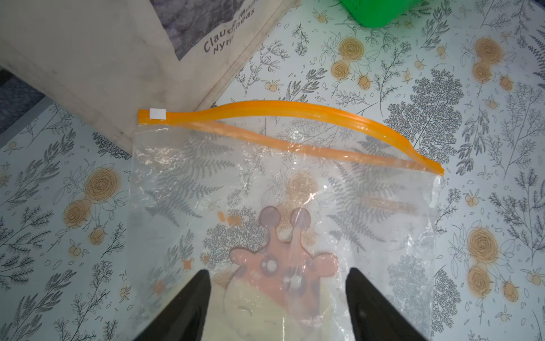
Input: What's the left-right separation from the fingertips to the bag @ column 269, row 209 in cm?
Output: left: 0.7 cm
Input: Moving forward 10 cm along where it's aimed, does the hand stay short of the bag @ column 269, row 209?
A) No
B) Yes
Output: B)
